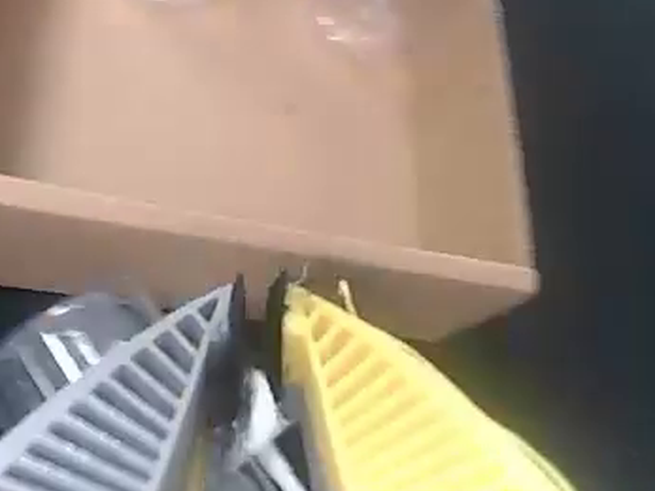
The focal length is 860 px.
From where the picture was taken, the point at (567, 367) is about 30.3 cm away.
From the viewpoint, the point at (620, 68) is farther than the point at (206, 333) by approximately 26.8 cm.
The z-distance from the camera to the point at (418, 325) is 26.7 cm.
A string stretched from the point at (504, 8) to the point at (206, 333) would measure 29.1 cm.
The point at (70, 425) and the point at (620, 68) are 34.8 cm apart.
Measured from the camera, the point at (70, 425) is 9.7 cm away.
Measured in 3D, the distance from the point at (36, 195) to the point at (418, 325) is 12.4 cm.
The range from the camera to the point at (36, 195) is 19.4 cm.
